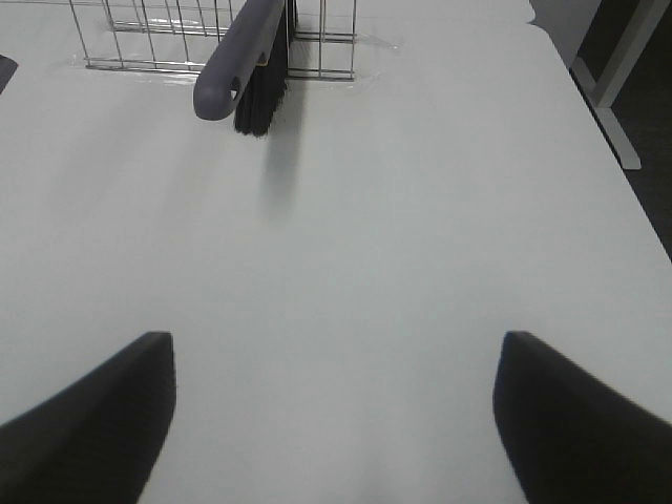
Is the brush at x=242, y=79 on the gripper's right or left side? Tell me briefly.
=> Left, I think.
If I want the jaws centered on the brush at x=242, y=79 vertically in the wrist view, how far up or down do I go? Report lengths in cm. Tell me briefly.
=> 3.9 cm up in the wrist view.
